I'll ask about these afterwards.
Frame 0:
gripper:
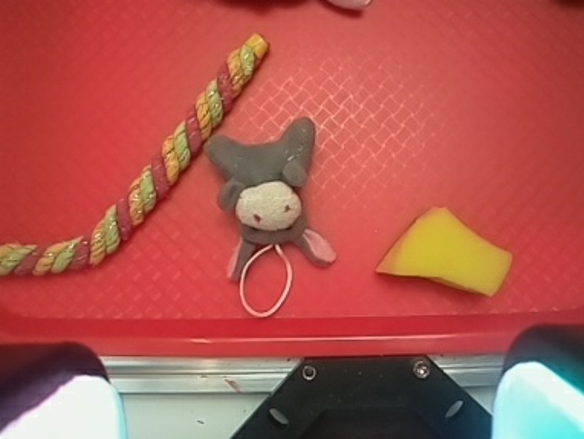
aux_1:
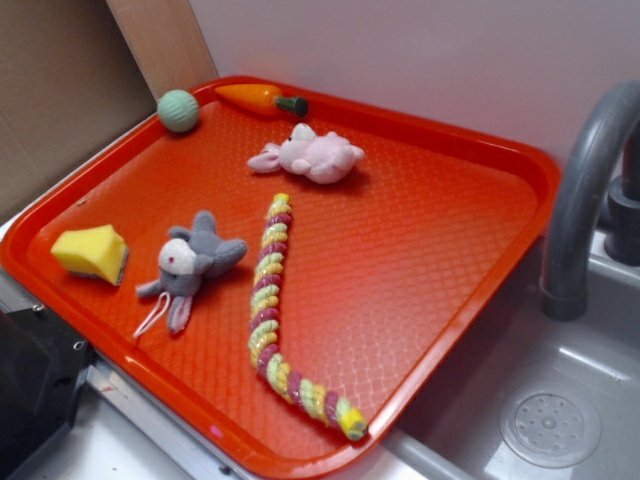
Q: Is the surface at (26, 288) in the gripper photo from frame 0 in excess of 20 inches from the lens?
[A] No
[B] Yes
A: [A] No
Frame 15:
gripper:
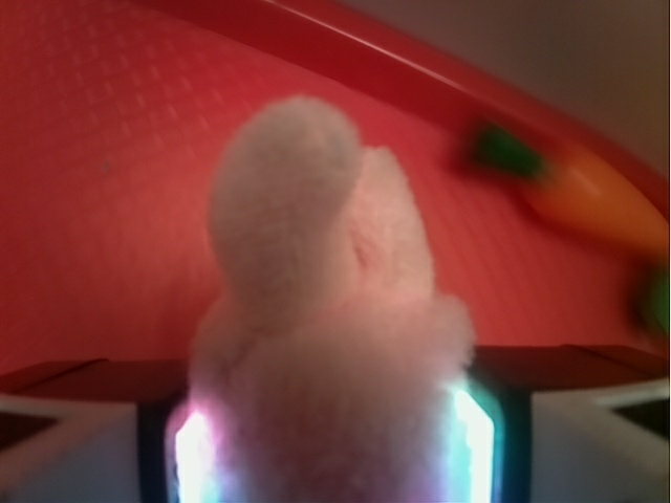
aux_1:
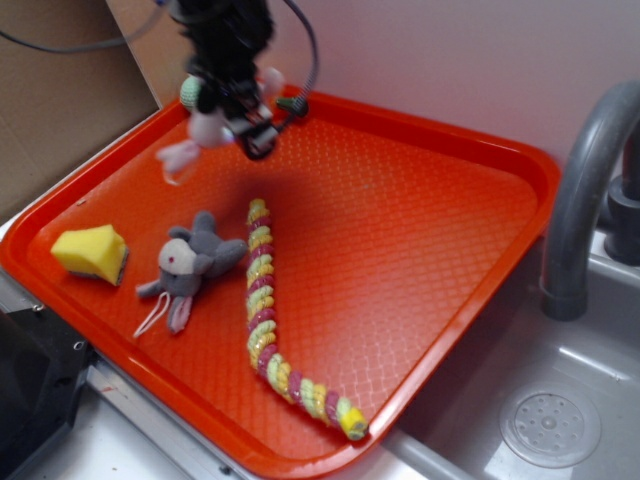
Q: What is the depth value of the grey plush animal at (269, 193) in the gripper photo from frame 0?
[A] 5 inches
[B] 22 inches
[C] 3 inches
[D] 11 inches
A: [D] 11 inches
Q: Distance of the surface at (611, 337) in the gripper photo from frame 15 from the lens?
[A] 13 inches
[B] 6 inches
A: [B] 6 inches
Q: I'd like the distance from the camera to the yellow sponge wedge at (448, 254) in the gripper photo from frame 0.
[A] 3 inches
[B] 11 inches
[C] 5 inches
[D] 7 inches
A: [B] 11 inches
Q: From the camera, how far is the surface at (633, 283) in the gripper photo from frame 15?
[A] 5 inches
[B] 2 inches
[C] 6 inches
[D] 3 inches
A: [C] 6 inches
